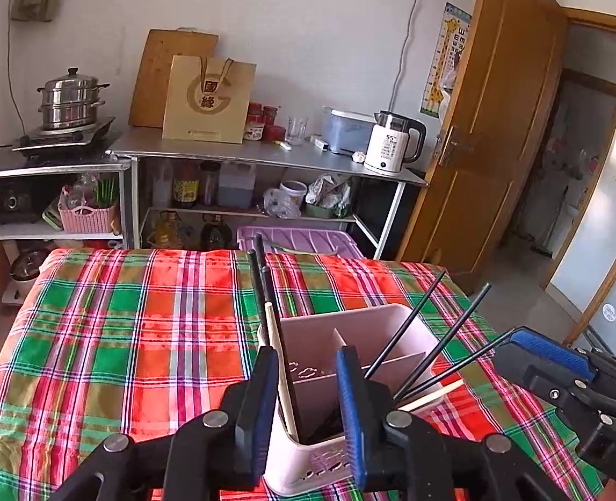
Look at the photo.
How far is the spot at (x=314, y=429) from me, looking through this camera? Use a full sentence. The depth of the spot at (x=314, y=429) is 256 mm.
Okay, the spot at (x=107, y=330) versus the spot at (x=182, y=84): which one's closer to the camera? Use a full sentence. Of the spot at (x=107, y=330) and the spot at (x=182, y=84), nearest the camera position is the spot at (x=107, y=330).
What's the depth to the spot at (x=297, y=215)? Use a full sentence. The estimated depth of the spot at (x=297, y=215) from the camera is 1523 mm.
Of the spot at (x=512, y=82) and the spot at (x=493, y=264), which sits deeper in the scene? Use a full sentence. Measured from the camera, the farther of the spot at (x=512, y=82) and the spot at (x=493, y=264) is the spot at (x=493, y=264).
